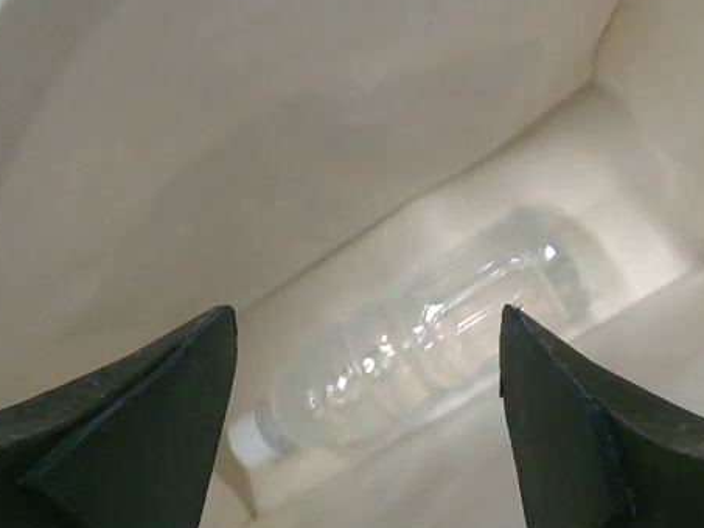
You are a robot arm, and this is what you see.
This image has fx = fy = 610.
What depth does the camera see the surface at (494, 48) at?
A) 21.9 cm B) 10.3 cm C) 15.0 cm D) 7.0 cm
A)
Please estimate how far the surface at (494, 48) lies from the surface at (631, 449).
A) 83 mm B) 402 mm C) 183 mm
C)
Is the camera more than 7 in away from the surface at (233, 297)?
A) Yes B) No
A)
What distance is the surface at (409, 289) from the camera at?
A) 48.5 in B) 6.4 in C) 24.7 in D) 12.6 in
D)
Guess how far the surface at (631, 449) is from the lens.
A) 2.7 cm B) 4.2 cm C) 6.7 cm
C)
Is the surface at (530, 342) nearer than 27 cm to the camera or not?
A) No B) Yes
B)
